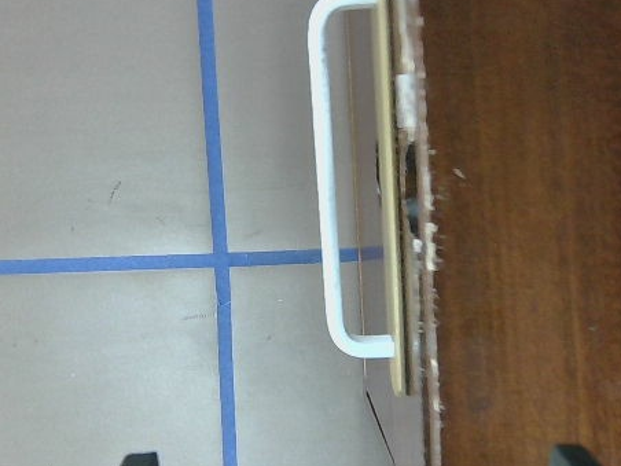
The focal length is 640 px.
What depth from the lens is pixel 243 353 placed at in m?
0.455

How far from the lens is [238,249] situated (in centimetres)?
44.4

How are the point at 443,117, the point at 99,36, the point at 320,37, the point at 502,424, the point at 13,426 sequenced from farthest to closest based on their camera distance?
the point at 13,426, the point at 99,36, the point at 320,37, the point at 502,424, the point at 443,117

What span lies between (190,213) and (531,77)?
0.267 m

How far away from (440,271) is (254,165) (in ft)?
0.737

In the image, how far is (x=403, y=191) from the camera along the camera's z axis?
25.3cm

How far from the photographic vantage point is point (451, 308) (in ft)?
0.788

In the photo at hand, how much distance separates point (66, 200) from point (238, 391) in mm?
180

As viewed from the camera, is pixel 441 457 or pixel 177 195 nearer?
pixel 441 457

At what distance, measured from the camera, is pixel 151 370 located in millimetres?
453

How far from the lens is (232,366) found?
45.6 centimetres

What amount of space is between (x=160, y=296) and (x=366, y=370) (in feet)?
0.510

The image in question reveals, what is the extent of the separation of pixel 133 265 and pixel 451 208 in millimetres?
271

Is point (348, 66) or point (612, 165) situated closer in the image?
point (612, 165)

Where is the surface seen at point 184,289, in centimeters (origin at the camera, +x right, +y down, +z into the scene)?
(-8.8, 4.0, 44.5)

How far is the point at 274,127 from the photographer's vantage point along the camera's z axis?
0.433 metres

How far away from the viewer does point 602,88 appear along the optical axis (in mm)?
236

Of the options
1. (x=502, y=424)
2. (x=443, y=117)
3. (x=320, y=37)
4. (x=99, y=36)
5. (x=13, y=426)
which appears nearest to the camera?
(x=443, y=117)

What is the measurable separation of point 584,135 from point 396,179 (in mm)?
72

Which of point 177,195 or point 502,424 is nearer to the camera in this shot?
point 502,424

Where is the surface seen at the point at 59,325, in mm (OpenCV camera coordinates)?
(-176, 65, 443)

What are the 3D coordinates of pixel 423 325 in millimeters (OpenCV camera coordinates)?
(44, 36, 248)

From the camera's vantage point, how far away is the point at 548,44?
0.231 m
